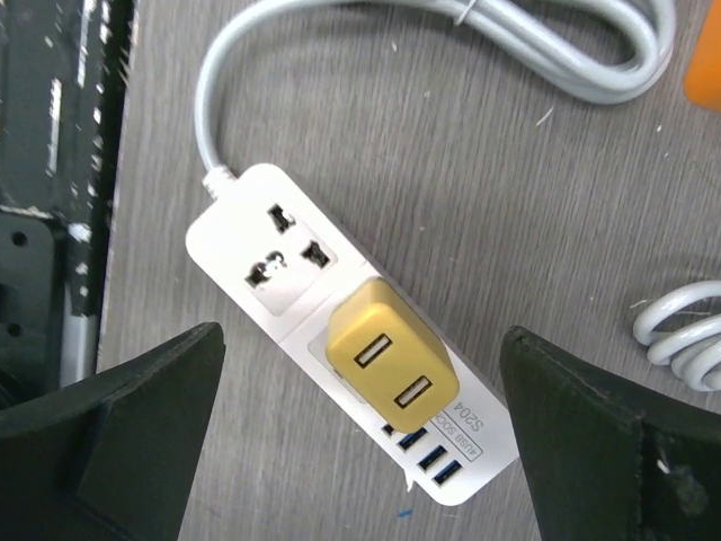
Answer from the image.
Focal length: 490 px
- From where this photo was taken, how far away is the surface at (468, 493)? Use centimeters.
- 20.3cm
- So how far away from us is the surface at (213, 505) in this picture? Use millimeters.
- 238mm
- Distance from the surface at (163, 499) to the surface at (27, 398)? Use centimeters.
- 15.0cm
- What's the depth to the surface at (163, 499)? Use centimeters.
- 10.8cm
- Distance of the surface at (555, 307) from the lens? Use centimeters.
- 22.1cm
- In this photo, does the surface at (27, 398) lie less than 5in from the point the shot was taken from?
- no
